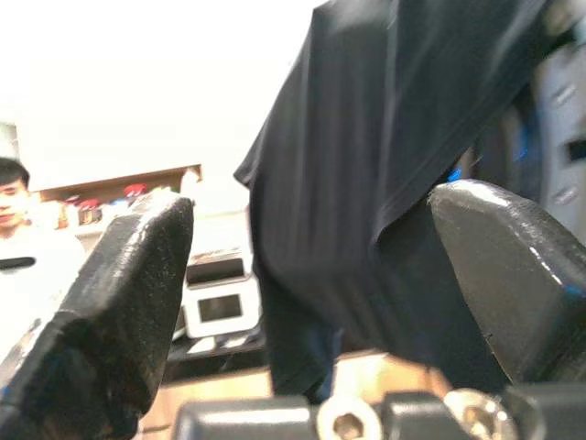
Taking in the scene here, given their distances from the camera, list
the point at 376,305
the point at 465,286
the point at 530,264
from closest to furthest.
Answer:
1. the point at 530,264
2. the point at 465,286
3. the point at 376,305

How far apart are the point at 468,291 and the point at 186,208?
0.07 metres

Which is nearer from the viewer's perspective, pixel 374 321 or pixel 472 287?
pixel 472 287

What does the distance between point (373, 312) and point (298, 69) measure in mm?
285

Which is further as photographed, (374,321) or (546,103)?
(374,321)

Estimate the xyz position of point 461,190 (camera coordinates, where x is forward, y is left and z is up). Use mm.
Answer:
(87, -40, 5)

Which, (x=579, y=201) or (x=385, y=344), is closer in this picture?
(x=579, y=201)

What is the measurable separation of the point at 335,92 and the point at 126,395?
349mm

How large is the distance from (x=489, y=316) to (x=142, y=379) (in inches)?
2.91

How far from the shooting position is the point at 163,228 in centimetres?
7.4

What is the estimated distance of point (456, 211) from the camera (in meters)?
0.09

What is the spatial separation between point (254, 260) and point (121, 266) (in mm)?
451

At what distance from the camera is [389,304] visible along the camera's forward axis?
1.235 feet

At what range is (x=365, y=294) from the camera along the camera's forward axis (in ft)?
1.31

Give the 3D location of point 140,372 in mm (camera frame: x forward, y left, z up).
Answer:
(67, 28, -30)

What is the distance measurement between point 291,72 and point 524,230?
39.5 cm

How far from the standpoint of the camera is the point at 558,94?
0.26m

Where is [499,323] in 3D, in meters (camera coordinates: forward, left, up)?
(0.078, -0.044, -0.024)

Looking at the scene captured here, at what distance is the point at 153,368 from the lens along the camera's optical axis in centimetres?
7.1

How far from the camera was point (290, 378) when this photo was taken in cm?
50.2

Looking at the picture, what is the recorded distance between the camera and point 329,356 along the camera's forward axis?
0.52 metres

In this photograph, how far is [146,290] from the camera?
0.07 metres

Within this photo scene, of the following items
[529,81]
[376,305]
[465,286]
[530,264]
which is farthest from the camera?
[376,305]
